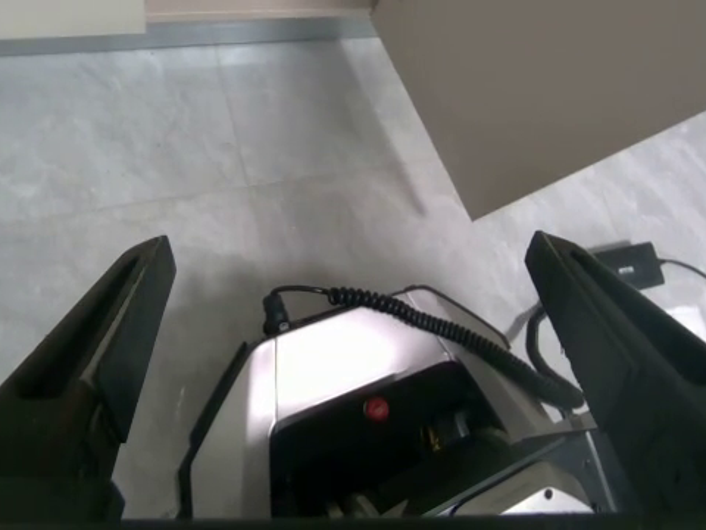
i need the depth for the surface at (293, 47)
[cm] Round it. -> 88 centimeters.
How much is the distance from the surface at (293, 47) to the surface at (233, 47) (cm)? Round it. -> 11 centimeters.
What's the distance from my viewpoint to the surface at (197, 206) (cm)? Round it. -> 76 centimeters.
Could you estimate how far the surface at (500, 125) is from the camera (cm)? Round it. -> 68 centimeters.
